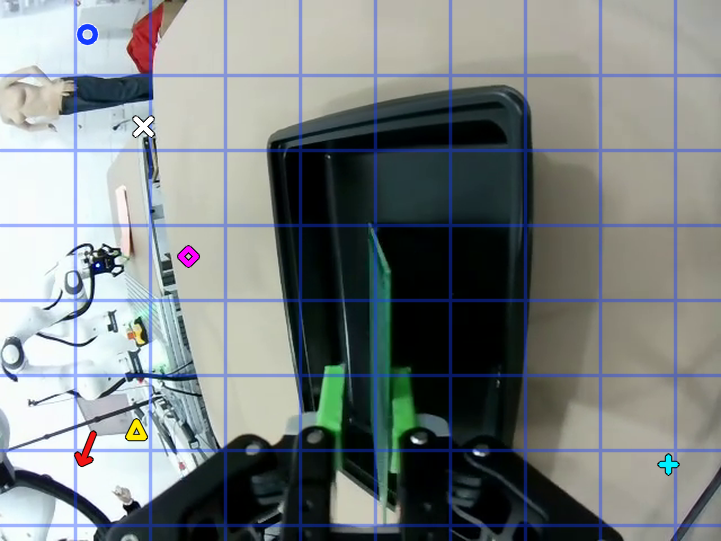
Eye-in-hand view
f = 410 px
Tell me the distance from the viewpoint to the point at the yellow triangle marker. About 2.34 meters.
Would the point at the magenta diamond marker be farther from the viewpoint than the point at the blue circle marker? No.
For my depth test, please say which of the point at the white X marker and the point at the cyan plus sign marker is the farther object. The point at the white X marker.
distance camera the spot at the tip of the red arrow About 2.16 meters.
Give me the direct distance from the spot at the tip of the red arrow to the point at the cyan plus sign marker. About 3.17 meters.
